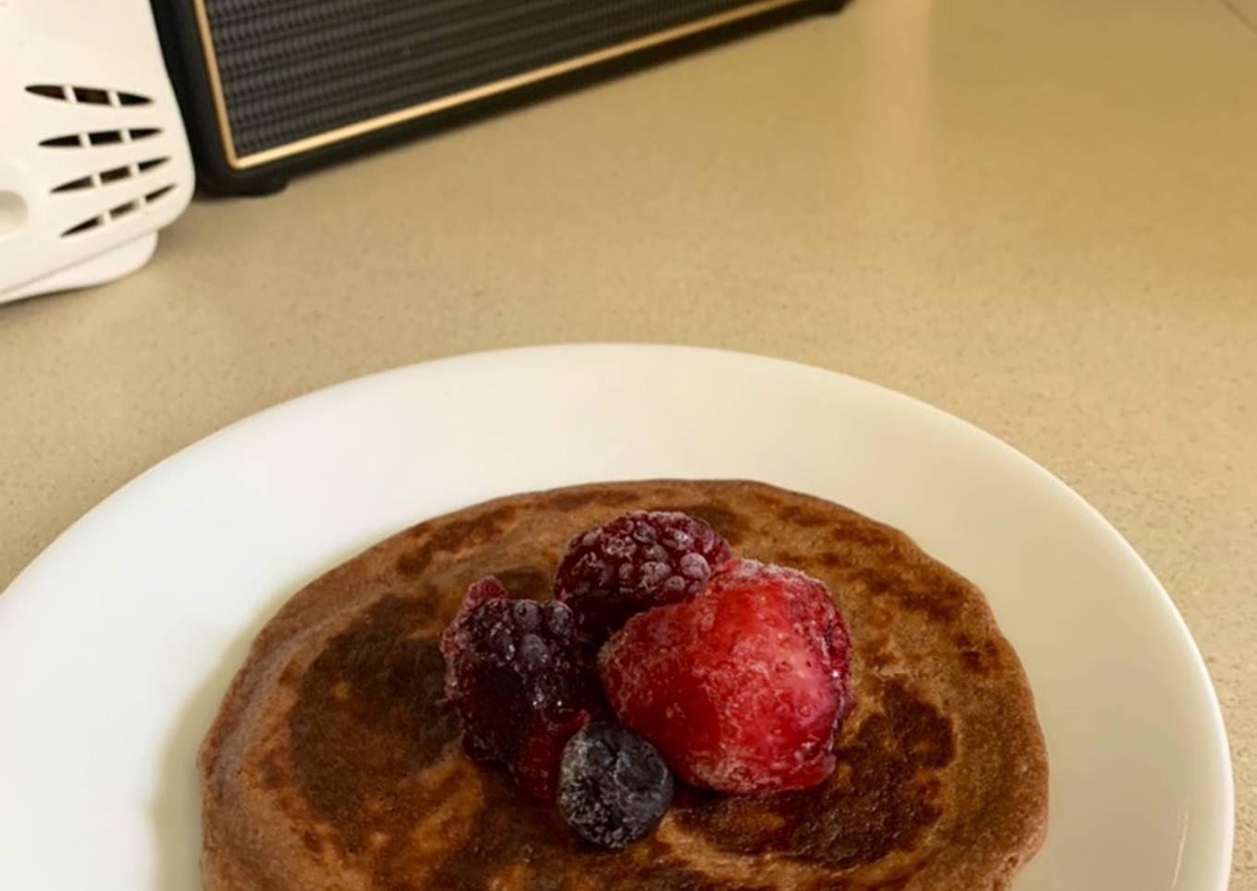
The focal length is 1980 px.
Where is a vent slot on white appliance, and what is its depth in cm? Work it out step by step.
Position in the image: (87, 94)
Edge pixels: (27, 90), (151, 101)
Apparent size = sqrt((151 - 27)**2 + (101 - 90)**2) = 124 px
Physical size ~ 2.5 cm
Depth = focal length * physical size / apparent size = 1980 * 2.5 / 124 = 39.9 cm
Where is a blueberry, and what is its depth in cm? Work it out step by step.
Position in the image: (612, 786)
Edge pixels: (593, 723), (628, 844)
Apparent size = sqrt((628 - 593)**2 + (844 - 723)**2) = 126 px
Physical size ~ 1.6 cm
Depth = focal length * physical size / apparent size = 1980 * 1.6 / 126 = 25.1 cm
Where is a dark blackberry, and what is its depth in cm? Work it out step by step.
Position in the image: (517, 682)
Edge pixels: (489, 577), (544, 799)
Apparent size = sqrt((544 - 489)**2 + (799 - 577)**2) = 229 px
Physical size ~ 3.0 cm
Depth = focal length * physical size / apparent size = 1980 * 3.0 / 229 = 25.9 cm
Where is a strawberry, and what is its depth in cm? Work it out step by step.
Position in the image: (737, 680)
Edge pixels: (604, 680), (848, 680)
Apparent size = 848 - 604 = 244 px
Physical size ~ 3.2 cm
Depth = focal length * physical size / apparent size = 1980 * 3.2 / 244 = 26.0 cm
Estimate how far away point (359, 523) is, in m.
0.32
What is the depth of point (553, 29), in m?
0.49
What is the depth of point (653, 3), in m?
0.51
